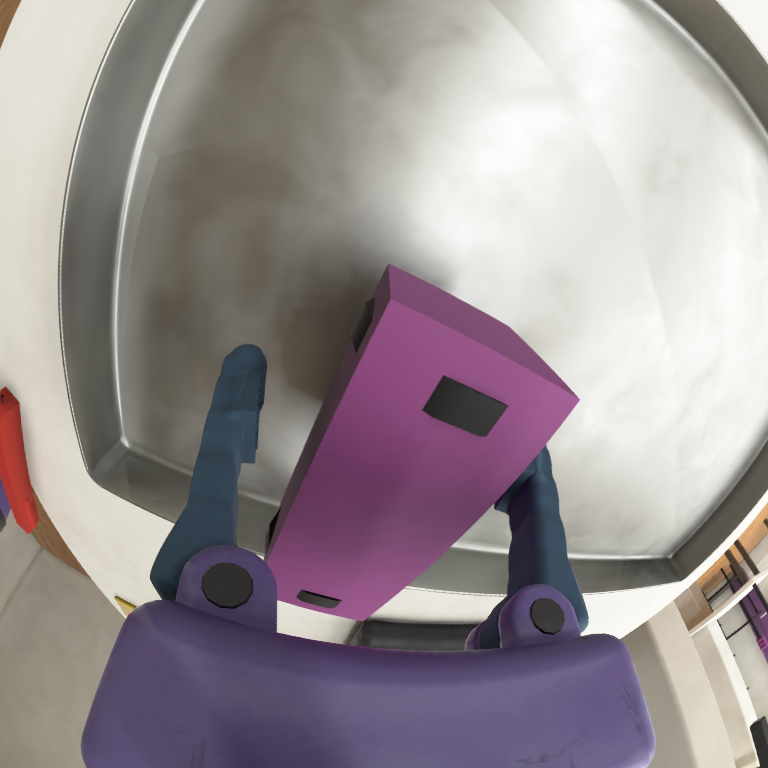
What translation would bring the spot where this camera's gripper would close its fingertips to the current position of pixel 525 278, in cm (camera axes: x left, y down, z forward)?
(-7.5, -6.7, 2.9)

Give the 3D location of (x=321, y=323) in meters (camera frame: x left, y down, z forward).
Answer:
(0.034, -0.033, 0.178)

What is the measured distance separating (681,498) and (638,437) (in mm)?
170

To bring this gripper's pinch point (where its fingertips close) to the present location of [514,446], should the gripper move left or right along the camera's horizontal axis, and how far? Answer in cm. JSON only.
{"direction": "right", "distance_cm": 3.2}

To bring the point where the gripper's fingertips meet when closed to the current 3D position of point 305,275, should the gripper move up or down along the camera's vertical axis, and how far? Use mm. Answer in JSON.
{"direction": "up", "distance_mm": 66}

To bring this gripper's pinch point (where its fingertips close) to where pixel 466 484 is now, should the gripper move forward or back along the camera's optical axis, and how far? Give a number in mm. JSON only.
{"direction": "back", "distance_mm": 48}

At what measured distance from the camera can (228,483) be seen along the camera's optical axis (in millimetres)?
70

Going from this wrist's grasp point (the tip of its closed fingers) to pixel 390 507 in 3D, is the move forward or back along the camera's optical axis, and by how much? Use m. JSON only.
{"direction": "back", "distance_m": 0.043}

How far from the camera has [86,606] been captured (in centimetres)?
192.1

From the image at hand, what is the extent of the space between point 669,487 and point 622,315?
230mm

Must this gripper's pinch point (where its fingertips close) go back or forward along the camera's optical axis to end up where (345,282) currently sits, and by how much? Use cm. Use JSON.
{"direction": "forward", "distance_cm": 3.2}

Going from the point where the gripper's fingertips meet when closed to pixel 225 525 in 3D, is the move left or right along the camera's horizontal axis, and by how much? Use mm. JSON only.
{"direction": "left", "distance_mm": 35}

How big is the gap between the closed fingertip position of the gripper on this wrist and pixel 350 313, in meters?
0.065

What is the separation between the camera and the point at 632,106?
108 mm

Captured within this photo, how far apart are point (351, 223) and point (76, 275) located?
15.9cm

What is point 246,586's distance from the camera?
0.047m

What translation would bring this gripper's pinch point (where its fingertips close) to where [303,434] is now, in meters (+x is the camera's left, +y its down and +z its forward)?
(0.055, 0.024, 0.078)

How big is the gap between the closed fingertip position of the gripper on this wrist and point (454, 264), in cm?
8.4

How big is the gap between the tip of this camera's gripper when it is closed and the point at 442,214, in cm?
9.9

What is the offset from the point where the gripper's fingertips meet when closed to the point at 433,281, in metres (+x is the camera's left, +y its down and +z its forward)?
(-0.024, -0.063, 0.032)
